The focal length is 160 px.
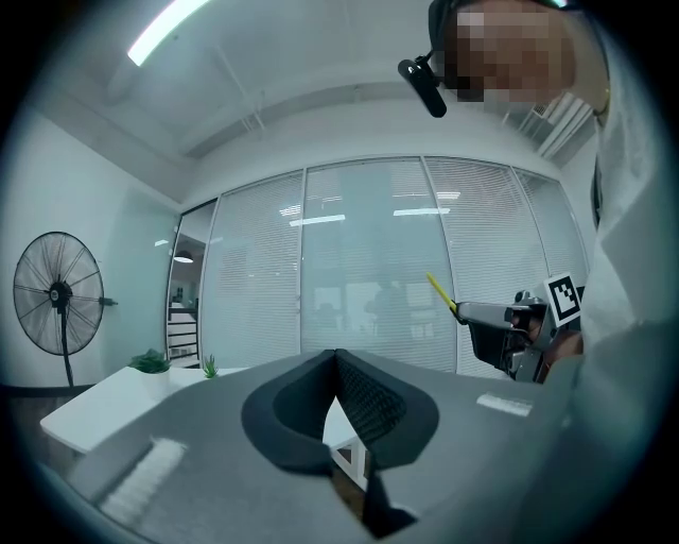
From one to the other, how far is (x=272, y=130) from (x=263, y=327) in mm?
2479

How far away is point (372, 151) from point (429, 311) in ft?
4.92

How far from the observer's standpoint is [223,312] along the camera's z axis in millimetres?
1240

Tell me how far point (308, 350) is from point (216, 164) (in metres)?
2.77

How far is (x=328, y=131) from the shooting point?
1.49m

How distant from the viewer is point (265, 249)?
129.2 centimetres

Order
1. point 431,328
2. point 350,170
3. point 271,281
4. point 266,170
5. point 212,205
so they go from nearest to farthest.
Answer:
point 431,328 → point 271,281 → point 350,170 → point 266,170 → point 212,205

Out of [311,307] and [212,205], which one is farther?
[212,205]

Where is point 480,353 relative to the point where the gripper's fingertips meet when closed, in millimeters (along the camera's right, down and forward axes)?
(207, 74, 74)

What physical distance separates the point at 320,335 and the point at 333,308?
0.683 feet

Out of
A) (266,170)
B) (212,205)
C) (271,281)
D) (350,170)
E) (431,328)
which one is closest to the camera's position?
(431,328)

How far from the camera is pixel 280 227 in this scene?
1.31 meters

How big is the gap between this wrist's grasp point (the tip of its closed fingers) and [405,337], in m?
1.04

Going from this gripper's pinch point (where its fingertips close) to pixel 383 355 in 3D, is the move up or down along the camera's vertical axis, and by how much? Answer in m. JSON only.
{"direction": "down", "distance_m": 0.509}

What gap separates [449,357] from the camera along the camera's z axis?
0.90 metres

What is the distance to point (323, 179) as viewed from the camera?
1.35 meters

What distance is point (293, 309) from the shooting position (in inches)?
44.59

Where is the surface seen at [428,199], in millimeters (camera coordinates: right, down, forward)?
(715, -588, 1151)

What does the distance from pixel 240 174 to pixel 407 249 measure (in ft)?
6.61

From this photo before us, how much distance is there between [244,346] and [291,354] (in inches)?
17.46

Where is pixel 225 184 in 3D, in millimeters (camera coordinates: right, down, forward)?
(-1423, -1071, 1583)

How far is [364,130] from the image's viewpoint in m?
1.41

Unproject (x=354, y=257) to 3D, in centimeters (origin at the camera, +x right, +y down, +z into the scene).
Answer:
(10.2, -9.6, 114.2)

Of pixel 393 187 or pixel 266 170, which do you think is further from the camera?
pixel 266 170

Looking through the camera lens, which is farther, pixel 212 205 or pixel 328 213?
pixel 212 205

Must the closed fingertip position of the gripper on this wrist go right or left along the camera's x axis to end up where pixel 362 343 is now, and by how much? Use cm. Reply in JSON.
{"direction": "right", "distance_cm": 13.7}

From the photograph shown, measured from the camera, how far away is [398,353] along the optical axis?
37.84 inches
